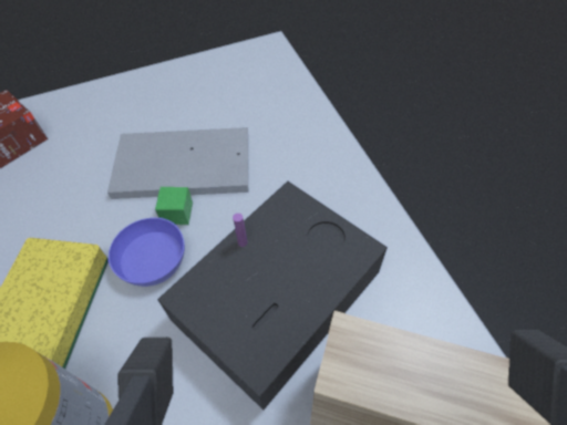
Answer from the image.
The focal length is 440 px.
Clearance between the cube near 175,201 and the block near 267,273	6.5 cm
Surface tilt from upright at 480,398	90°
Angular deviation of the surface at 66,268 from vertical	90°
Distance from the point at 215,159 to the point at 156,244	11.4 cm
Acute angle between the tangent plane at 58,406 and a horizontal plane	90°
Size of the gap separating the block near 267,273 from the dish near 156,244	2.8 cm
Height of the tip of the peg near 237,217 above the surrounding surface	4.0 cm
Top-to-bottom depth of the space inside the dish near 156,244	1.8 cm
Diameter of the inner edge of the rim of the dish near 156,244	6.9 cm
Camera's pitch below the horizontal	55°
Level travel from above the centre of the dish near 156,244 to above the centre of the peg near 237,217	9.6 cm
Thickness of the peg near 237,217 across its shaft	0.8 cm
